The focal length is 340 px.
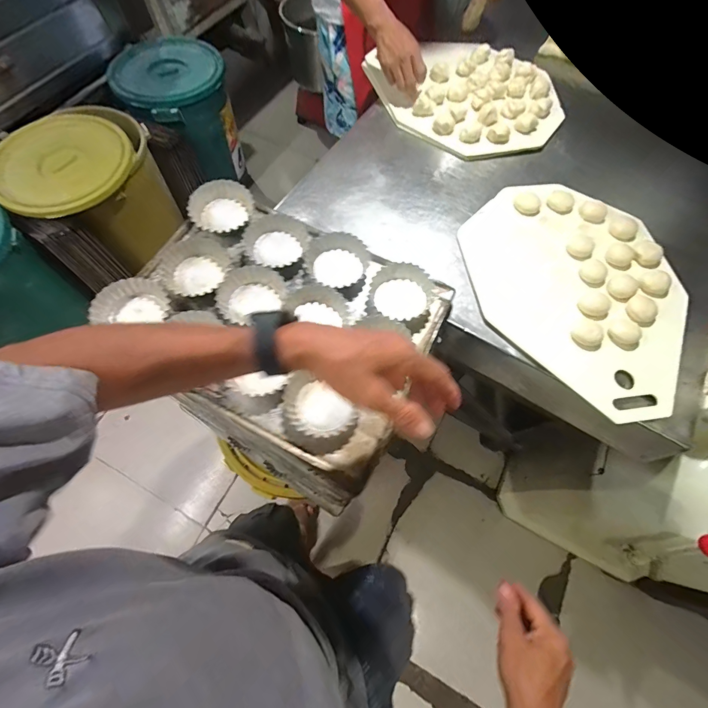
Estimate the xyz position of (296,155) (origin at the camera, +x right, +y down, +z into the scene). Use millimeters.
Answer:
(-297, -1028, 1749)

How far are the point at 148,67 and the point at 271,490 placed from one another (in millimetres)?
1608

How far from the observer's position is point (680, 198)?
745mm

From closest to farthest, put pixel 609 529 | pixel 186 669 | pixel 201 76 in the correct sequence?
pixel 186 669 < pixel 609 529 < pixel 201 76

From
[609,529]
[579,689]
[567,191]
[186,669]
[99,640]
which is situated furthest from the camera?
[579,689]

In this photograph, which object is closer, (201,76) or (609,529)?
(609,529)

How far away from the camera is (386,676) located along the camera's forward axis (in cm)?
48.6

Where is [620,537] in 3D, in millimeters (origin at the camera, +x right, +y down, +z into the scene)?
(661, 454, 837)

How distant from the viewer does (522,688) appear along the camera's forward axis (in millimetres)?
332

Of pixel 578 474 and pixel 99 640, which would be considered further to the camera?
pixel 578 474

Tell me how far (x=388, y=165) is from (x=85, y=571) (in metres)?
0.82

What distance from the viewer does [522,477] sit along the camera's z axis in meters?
1.17

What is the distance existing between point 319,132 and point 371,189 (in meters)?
1.27

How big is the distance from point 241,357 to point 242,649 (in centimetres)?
22.6

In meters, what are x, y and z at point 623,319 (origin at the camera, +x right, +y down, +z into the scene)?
(0.469, -0.059, 0.588)

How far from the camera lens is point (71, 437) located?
0.784 feet

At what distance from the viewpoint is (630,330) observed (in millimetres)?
580

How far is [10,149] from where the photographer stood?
39.86 inches

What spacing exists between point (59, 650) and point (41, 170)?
52.15 inches

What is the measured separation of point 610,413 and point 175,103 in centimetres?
163.2

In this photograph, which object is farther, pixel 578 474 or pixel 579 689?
pixel 579 689

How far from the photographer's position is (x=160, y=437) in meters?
1.25

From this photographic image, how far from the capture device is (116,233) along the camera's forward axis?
1.21 meters
